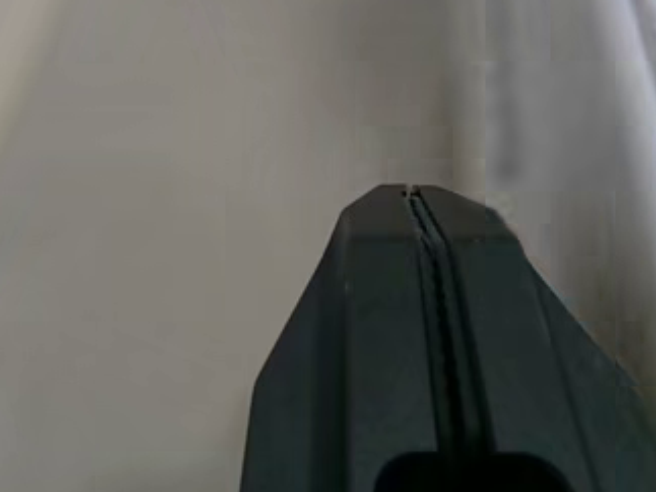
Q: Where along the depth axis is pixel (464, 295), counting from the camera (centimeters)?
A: 6.9 cm.
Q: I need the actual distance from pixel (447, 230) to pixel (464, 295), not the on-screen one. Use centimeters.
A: The distance is about 0.8 cm.
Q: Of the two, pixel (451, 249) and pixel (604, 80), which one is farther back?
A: Pixel (604, 80) is the more distant one.
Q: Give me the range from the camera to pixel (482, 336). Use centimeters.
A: Looks like 6.6 cm.
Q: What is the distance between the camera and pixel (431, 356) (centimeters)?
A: Depth: 6.6 cm.
